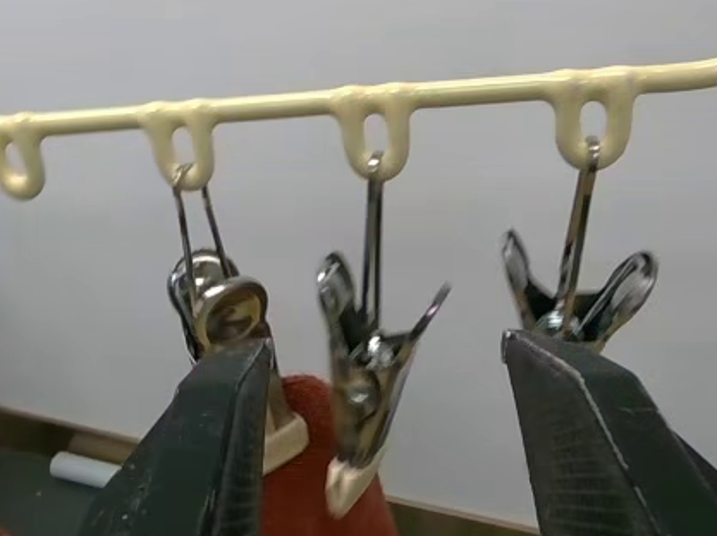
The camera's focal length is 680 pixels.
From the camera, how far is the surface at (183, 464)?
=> 68 millimeters
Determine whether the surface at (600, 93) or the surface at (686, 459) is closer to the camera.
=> the surface at (686, 459)
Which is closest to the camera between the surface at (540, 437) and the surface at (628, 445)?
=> the surface at (628, 445)
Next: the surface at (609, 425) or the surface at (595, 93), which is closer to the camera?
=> the surface at (609, 425)
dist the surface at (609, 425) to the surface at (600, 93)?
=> 127 millimeters
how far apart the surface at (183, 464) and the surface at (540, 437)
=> 50 millimeters
